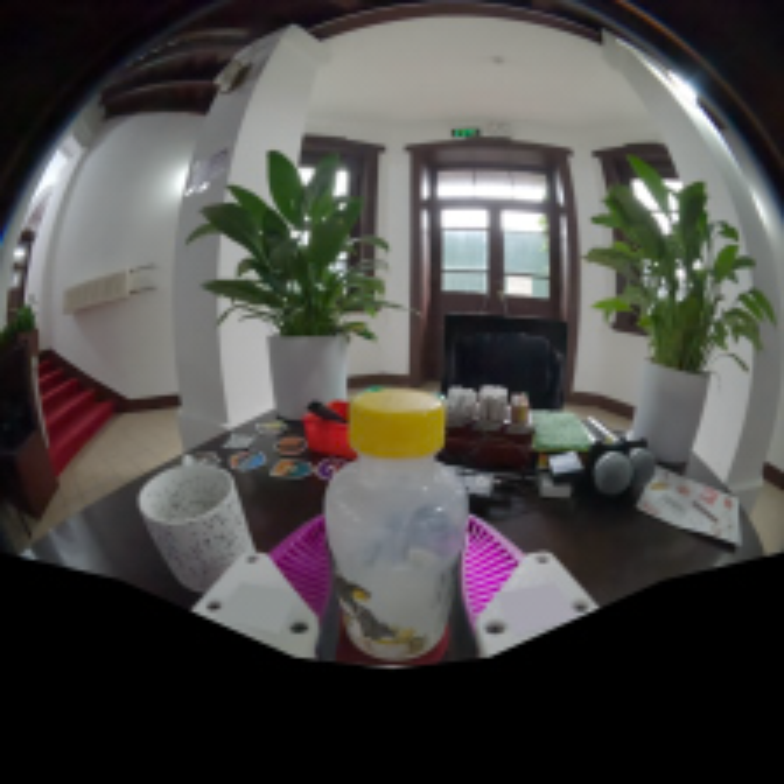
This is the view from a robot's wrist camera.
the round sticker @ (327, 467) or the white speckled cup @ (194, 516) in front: The white speckled cup
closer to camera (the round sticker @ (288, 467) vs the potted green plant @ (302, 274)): The round sticker
